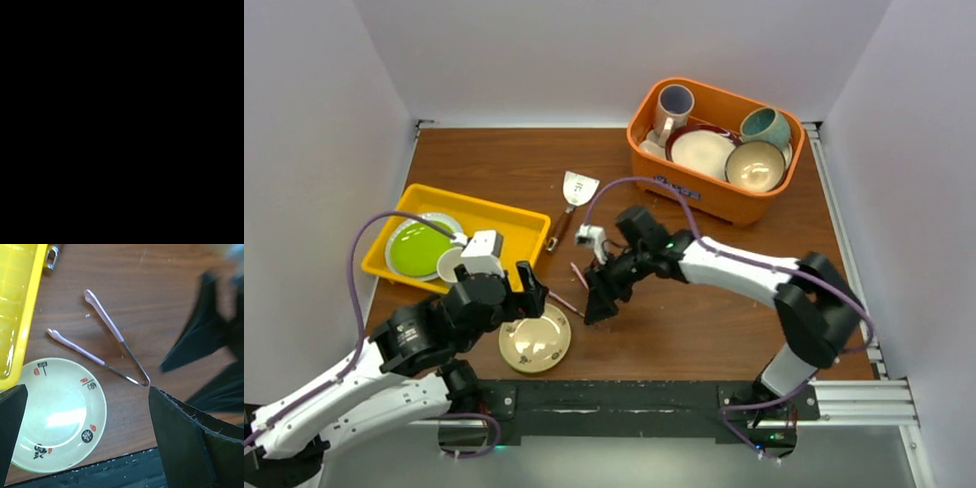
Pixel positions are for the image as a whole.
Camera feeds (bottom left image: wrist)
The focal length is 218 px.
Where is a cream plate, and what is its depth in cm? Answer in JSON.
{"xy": [59, 412], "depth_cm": 31.0}
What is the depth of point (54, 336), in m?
0.305
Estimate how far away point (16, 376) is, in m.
0.246
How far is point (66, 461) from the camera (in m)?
0.293
